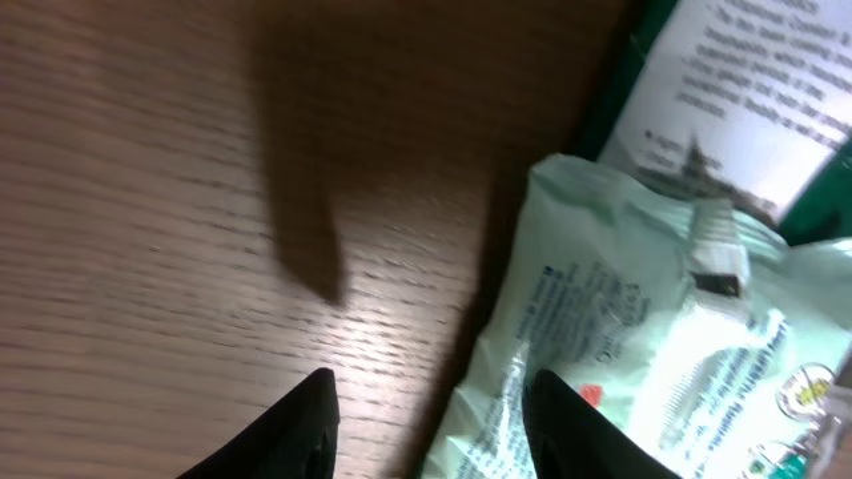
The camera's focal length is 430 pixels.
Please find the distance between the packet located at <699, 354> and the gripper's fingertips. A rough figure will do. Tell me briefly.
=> My estimate: 0.06 meters.
